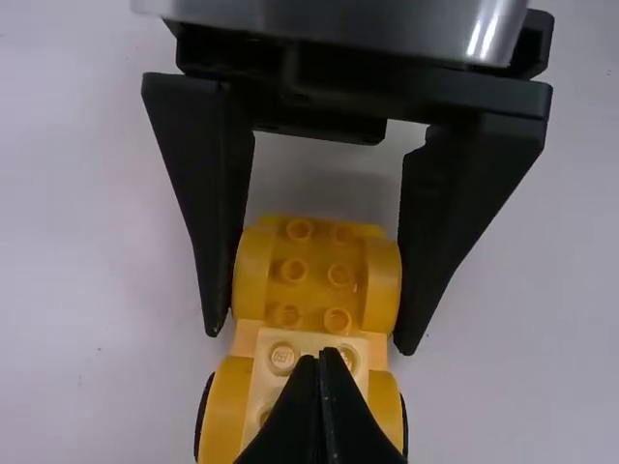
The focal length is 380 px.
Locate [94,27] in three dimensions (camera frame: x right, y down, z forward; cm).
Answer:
(-12.7, -11.8, 21.2)

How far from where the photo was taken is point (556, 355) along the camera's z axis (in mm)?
147

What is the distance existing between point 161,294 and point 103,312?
22 mm

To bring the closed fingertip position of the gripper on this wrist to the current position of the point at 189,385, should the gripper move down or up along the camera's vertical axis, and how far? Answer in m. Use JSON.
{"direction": "down", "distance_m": 0.019}

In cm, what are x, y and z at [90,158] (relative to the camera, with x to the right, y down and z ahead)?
(-10.5, -3.6, 17.3)

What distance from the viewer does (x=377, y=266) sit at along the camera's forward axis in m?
0.12

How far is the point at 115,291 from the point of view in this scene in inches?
5.77

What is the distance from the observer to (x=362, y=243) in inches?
4.81

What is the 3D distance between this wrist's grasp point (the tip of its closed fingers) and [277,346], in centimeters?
1.5

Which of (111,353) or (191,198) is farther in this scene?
(111,353)

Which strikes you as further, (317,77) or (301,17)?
(317,77)

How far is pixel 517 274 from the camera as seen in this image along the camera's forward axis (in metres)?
0.16

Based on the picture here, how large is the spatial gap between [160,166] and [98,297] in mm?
64

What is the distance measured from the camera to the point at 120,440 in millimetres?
125

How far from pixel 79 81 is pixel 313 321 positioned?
0.595 feet

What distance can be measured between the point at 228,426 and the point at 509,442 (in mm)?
100

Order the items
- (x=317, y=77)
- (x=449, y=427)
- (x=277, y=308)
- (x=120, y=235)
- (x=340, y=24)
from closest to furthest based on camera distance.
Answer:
(x=340, y=24), (x=317, y=77), (x=277, y=308), (x=449, y=427), (x=120, y=235)

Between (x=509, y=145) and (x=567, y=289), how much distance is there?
0.10 m

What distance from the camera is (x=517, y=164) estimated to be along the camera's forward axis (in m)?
0.10

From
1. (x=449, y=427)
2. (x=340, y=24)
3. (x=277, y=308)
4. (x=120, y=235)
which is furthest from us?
(x=120, y=235)

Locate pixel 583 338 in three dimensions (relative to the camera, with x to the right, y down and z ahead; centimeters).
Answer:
(10.7, 4.1, 15.0)

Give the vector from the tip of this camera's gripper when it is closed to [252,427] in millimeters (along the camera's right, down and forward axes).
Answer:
(-17, 14, 0)

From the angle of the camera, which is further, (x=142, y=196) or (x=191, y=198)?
(x=142, y=196)

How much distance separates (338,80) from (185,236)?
9.9cm

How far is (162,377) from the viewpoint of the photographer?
134 mm

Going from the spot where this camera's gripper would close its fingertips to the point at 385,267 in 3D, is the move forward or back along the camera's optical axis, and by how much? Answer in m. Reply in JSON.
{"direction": "forward", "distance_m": 0.020}

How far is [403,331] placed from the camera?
0.404 feet
